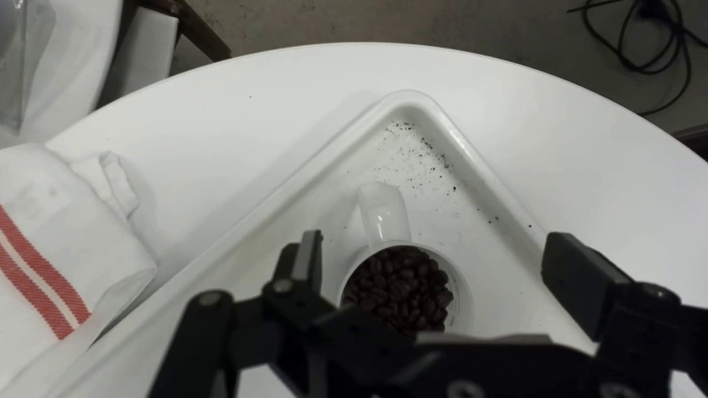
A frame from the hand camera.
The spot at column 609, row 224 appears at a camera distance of 0.34 metres.
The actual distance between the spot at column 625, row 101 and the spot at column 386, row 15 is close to 0.70 metres.
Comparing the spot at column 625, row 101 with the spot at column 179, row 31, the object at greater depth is the spot at column 625, row 101.
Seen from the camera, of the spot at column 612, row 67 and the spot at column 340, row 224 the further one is the spot at column 612, row 67.
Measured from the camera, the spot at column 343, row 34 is 1.11 metres away.
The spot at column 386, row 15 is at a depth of 1.11 metres.
